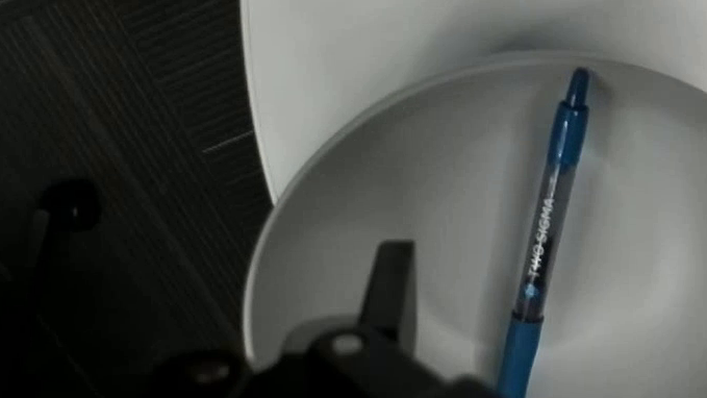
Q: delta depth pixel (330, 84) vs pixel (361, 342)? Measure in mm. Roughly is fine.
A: 140
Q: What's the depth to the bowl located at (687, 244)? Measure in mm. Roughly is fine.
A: 257
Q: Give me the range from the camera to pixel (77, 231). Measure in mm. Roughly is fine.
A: 1092
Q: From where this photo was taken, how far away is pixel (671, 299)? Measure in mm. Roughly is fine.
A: 267
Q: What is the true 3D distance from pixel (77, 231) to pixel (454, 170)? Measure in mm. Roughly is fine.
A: 920
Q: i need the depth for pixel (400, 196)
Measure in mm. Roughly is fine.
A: 264
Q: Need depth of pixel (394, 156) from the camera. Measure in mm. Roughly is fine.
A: 248
